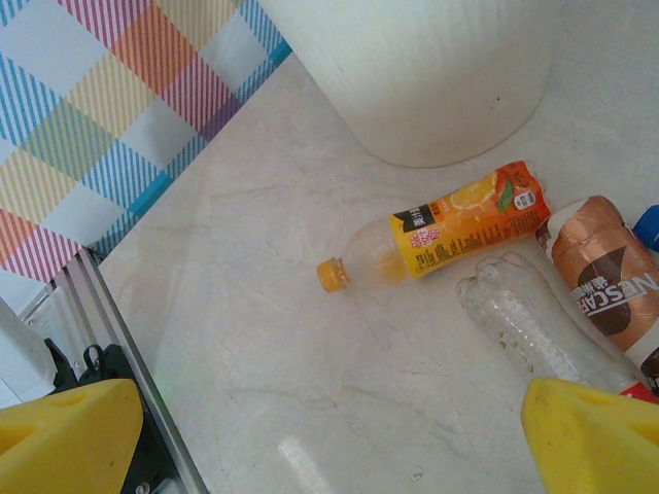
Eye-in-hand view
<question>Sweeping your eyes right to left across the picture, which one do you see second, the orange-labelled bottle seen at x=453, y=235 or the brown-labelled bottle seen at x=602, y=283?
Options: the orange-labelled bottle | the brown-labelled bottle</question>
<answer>the orange-labelled bottle</answer>
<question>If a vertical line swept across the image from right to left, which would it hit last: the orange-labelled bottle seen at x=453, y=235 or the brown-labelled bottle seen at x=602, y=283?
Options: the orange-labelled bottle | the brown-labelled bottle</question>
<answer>the orange-labelled bottle</answer>
